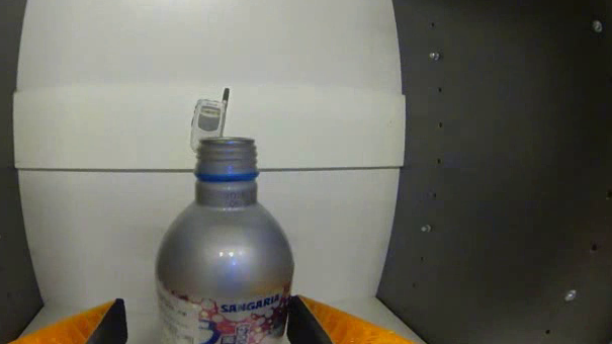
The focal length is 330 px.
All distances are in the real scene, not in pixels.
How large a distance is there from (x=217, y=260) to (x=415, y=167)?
0.211 m

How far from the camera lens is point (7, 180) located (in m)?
0.172

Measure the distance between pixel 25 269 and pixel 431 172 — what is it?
358mm

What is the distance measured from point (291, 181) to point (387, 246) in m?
0.126

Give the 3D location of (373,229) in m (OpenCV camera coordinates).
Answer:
(0.064, 0.059, 0.291)

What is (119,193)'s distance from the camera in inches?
8.46

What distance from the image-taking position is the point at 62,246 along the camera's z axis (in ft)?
0.676

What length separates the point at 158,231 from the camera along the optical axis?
0.229 metres

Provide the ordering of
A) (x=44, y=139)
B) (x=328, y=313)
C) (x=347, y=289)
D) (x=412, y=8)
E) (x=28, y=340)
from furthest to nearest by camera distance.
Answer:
1. (x=347, y=289)
2. (x=412, y=8)
3. (x=44, y=139)
4. (x=328, y=313)
5. (x=28, y=340)

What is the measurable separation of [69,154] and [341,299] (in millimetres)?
290

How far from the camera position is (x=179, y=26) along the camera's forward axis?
216mm

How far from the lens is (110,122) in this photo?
0.674ft

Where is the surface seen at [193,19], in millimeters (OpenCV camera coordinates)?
(-81, -138, 219)

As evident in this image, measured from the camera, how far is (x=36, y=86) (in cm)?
18.1

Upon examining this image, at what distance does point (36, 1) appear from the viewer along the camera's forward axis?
0.548 ft

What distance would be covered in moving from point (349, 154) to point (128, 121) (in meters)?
0.178

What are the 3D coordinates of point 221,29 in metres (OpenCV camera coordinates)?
(-0.061, -0.128, 0.227)

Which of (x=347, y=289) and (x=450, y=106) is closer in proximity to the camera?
(x=450, y=106)

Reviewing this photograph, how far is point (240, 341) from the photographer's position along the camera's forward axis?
11.4cm

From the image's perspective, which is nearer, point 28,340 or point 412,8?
point 28,340

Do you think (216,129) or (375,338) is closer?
(375,338)

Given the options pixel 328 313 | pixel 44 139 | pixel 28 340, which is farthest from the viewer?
pixel 44 139

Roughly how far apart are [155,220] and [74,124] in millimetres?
107
